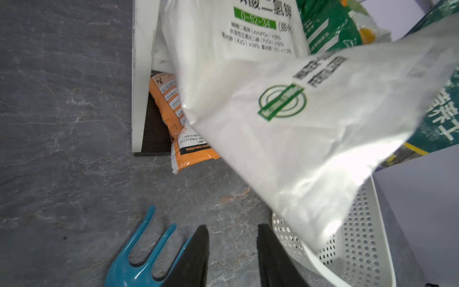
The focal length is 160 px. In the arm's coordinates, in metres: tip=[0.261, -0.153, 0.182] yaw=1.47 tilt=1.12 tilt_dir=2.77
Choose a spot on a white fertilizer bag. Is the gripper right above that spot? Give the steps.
White fertilizer bag: pixel (236, 32)
Going straight down, the gripper lands at: (231, 233)
Gap right in the image ≈ -0.017 m, after correcting for the viewing angle (in raw pixels, the point is right of the landing spot)
Gap up in the image ≈ 0.129 m
Image right, in the arm's axes = (cos(yaw), sin(yaw)) = (cos(1.47), sin(1.47)) = (0.101, 0.995)
Image up, in the arm's axes = (-sin(yaw), cos(yaw)) = (-0.995, 0.101)
Move = gap right * image right + gap up * image up = -0.017 * (0.101, 0.995) + 0.129 * (-0.995, 0.101) = (-0.130, -0.004) m
New position = tip + move = (0.261, -0.153) + (-0.130, -0.004) = (0.131, -0.157) m
Length of the move = sqrt((-0.130)^2 + (-0.004)^2) = 0.130 m
Lined up (within 0.02 m)? 0.130 >= 0.02, so no
